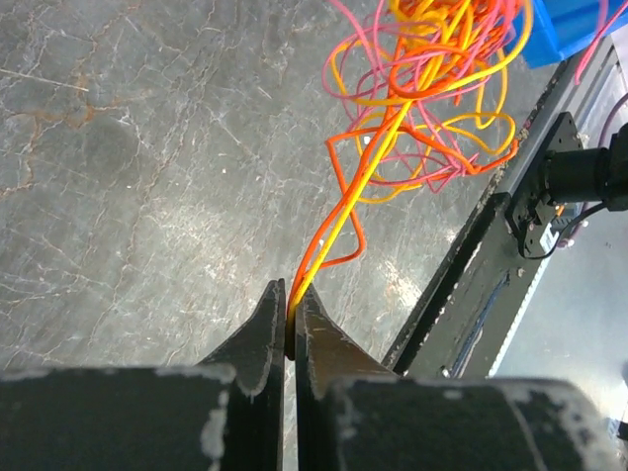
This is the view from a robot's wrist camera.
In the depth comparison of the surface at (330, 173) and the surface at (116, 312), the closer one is the surface at (116, 312).
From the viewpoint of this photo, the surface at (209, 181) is 0.278 m away.
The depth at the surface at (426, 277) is 0.415 m.
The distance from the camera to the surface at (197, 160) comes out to 0.273 m.
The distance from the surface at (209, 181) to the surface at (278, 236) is 0.066 m.
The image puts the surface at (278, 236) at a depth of 0.312 m.
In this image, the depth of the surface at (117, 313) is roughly 0.244 m.
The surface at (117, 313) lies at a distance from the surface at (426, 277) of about 0.281 m.
